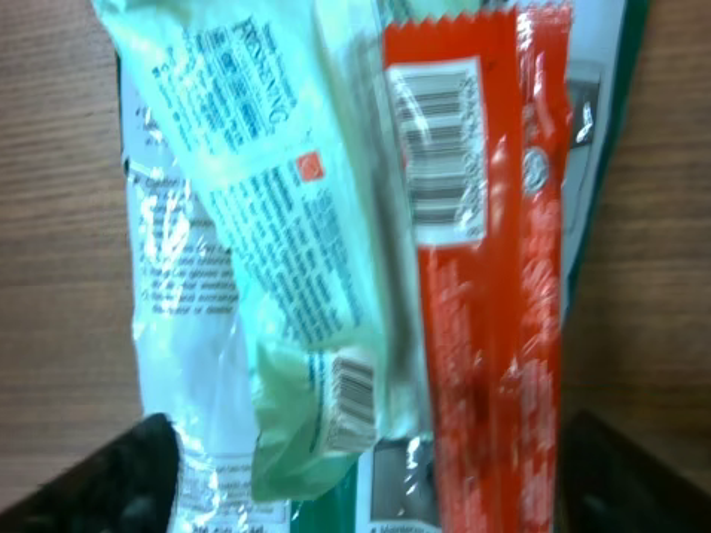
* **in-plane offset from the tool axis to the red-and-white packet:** Right: 1.9cm and up: 6.7cm.
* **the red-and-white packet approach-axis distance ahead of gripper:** 2.0cm.
